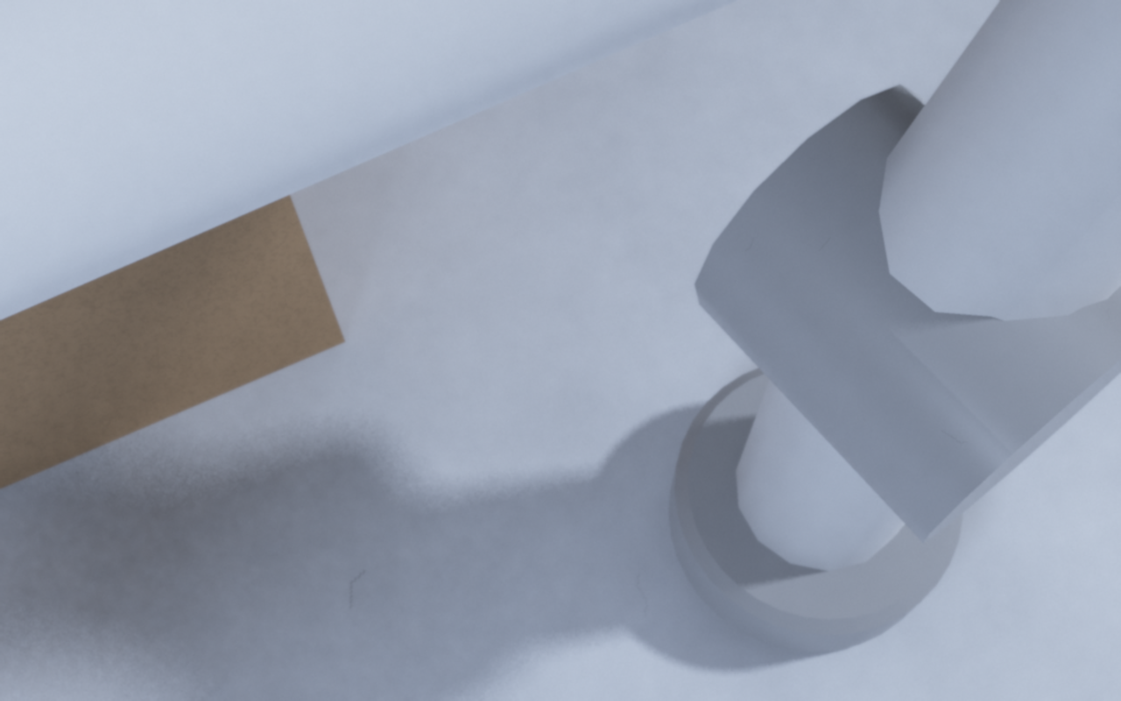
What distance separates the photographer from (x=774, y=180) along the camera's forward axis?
0.282 meters

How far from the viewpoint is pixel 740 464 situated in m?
0.413

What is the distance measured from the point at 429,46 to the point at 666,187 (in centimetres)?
37.0

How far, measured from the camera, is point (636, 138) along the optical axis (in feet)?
1.686

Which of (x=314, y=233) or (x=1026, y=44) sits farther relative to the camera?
(x=314, y=233)

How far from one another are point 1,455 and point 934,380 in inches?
12.31

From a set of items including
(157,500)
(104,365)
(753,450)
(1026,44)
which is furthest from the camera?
(157,500)

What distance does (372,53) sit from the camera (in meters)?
0.138

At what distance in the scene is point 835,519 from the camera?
1.192 ft

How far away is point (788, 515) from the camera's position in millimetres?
379

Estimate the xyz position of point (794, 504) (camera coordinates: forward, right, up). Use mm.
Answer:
(369, 65, -43)

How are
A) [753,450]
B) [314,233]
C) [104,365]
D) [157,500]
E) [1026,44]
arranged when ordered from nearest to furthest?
1. [1026,44]
2. [753,450]
3. [104,365]
4. [157,500]
5. [314,233]

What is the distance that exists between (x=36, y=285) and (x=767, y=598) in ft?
0.975

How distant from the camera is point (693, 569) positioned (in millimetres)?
425

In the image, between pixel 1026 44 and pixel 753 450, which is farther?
pixel 753 450

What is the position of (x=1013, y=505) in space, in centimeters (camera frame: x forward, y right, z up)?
(45.5, 15.5, -5.3)

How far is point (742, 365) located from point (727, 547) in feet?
0.278

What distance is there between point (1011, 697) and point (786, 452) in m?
0.145

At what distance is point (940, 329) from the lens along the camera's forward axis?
26.7cm

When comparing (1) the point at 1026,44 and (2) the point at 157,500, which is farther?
(2) the point at 157,500

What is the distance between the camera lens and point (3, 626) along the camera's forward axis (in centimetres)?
44.0

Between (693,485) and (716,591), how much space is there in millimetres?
34

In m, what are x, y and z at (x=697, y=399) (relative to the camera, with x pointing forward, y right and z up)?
(0.471, 0.049, -0.017)
